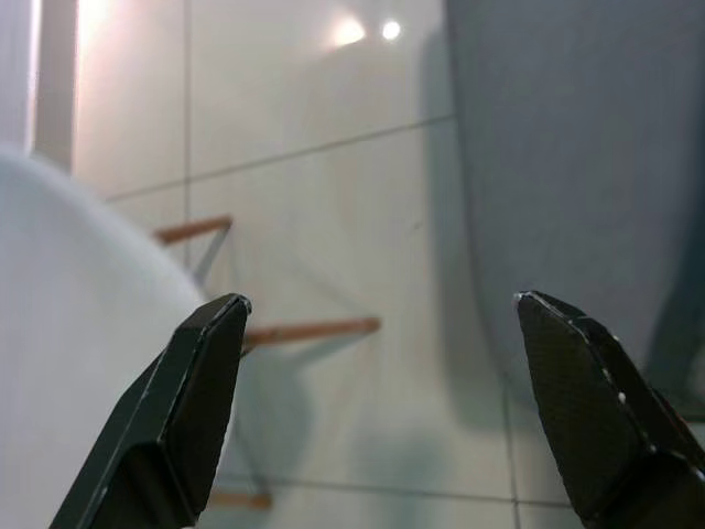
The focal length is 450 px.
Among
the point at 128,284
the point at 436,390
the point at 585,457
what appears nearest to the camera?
the point at 585,457

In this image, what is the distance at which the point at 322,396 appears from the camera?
0.788 m

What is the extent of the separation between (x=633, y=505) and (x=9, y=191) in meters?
0.487

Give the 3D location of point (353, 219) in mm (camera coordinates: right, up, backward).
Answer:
(-4, 79, -846)

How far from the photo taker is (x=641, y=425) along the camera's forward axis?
0.068 meters

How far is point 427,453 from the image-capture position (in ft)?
2.286

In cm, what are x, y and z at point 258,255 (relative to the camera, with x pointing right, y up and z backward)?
(-18.9, 1.3, -87.6)

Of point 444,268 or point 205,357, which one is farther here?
point 444,268

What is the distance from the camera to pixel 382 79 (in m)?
0.889

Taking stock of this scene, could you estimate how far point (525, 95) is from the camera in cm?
36.6

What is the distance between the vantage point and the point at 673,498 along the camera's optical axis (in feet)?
0.212

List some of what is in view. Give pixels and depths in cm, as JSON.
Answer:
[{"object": "glossy white tiled floor", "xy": [320, 187], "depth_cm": 89.1}, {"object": "grey chair", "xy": [574, 154], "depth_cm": 32.5}]

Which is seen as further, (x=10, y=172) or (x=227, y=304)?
(x=10, y=172)

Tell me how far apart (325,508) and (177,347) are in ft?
2.573

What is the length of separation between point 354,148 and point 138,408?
0.858 meters

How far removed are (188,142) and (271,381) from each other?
56.7cm

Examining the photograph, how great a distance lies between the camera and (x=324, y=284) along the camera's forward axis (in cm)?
81.9

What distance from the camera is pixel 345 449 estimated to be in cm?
75.6
